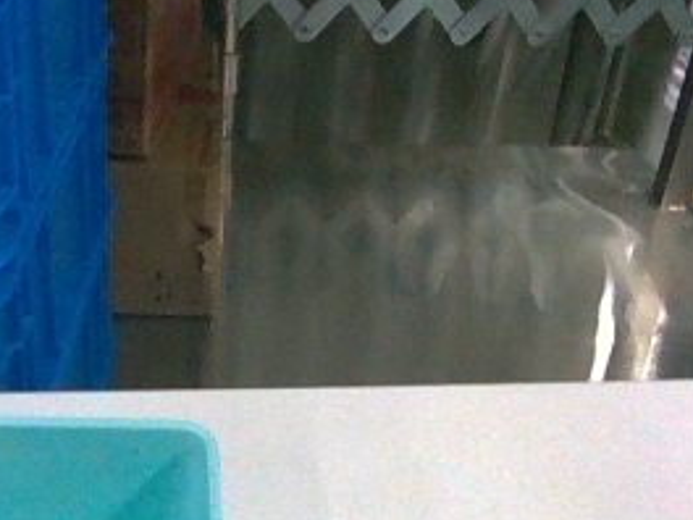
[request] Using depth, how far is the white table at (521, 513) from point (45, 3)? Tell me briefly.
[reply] Roughly 0.386 m in a straight line.
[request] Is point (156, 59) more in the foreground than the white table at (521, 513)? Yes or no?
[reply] no
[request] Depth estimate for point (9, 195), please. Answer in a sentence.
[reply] Its depth is about 0.550 m.
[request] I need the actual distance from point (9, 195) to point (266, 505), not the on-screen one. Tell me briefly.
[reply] Best guess: 0.219 m.
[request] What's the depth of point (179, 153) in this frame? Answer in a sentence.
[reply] Point (179, 153) sits about 1.008 m away.
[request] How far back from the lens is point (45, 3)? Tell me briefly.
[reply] Estimated at 0.605 m.
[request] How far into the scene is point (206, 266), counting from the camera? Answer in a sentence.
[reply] Point (206, 266) sits about 1.043 m away.
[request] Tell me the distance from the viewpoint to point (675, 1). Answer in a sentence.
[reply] It's about 1.538 m away.
